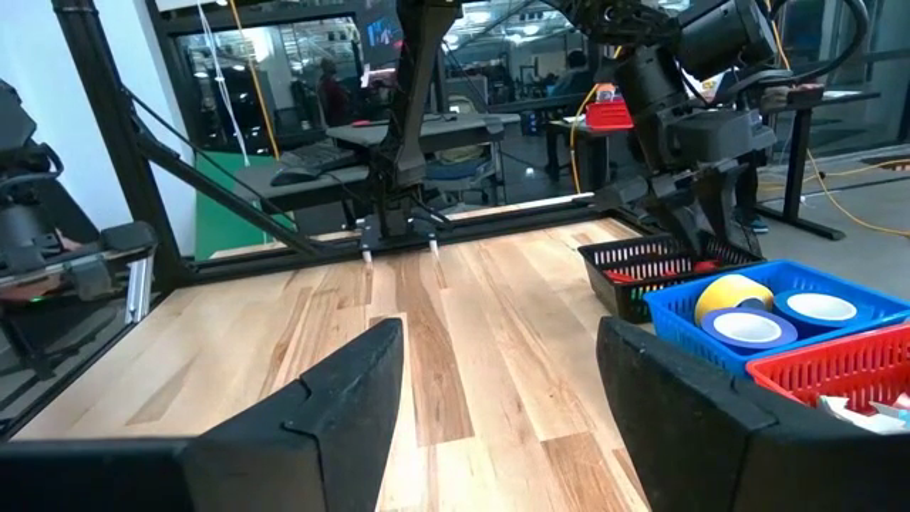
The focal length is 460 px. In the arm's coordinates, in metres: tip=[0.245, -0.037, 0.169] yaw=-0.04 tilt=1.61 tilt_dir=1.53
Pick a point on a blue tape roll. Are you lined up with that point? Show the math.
Blue tape roll: pixel (750, 329)
Going straight down, the gripper lands: below the picture
Gap right in the picture ≈ 0.186 m
Gap up in the picture ≈ 0.208 m
Picture right, in the arm's axes = (cos(yaw), sin(yaw)) = (cos(-0.04), sin(-0.04)) = (0.999, -0.040)
Picture up, in the arm's axes = (-sin(yaw), cos(yaw)) = (0.040, 0.999)
Move = gap right · picture right + gap up · picture up = 0.186 · (0.999, -0.040) + 0.208 · (0.040, 0.999) = (0.194, 0.200) m
Target = tip + move = (0.245, -0.037) + (0.194, 0.200) = (0.439, 0.163) m
Distance to move = √(0.194² + 0.200²) = 0.279 m
Lined up (within 0.02 m)? 0.279 ≥ 0.02, so no
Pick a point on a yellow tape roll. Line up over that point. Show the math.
Yellow tape roll: pixel (734, 292)
Going straight down, the gripper lands: below the picture
Gap right in the picture ≈ 0.200 m
Gap up in the picture ≈ 0.254 m
Picture right, in the arm's axes = (cos(yaw), sin(yaw)) = (cos(-0.04), sin(-0.04)) = (0.999, -0.040)
Picture up, in the arm's axes = (-sin(yaw), cos(yaw)) = (0.040, 0.999)
Move = gap right · picture right + gap up · picture up = 0.200 · (0.999, -0.040) + 0.254 · (0.040, 0.999) = (0.210, 0.246) m
Target = tip + move = (0.245, -0.037) + (0.210, 0.246) = (0.455, 0.209) m
Distance to move = √(0.210² + 0.246²) = 0.323 m
Already lined up (within 0.02 m)? 0.323 ≥ 0.02, so no
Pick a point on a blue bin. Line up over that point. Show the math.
Blue bin: pixel (785, 276)
Going straight down, the gripper lands: below the picture
Gap right in the picture ≈ 0.268 m
Gap up in the picture ≈ 0.294 m
Picture right, in the arm's axes = (cos(yaw), sin(yaw)) = (cos(-0.04), sin(-0.04)) = (0.999, -0.040)
Picture up, in the arm's axes = (-sin(yaw), cos(yaw)) = (0.040, 0.999)
Move = gap right · picture right + gap up · picture up = 0.268 · (0.999, -0.040) + 0.294 · (0.040, 0.999) = (0.279, 0.283) m
Target = tip + move = (0.245, -0.037) + (0.279, 0.283) = (0.524, 0.246) m
Distance to move = √(0.279² + 0.283²) = 0.397 m
Already lined up (within 0.02 m)? 0.397 ≥ 0.02, so no
